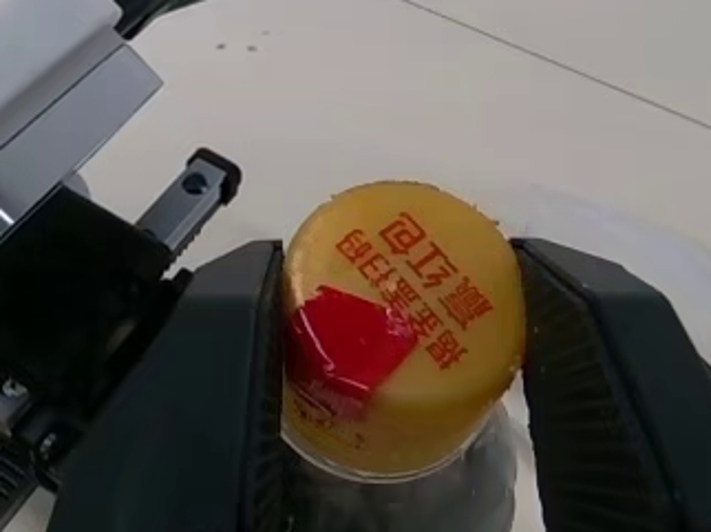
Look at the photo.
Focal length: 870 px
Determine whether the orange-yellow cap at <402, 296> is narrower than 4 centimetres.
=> yes
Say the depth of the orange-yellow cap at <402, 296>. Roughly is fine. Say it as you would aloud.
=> nine centimetres
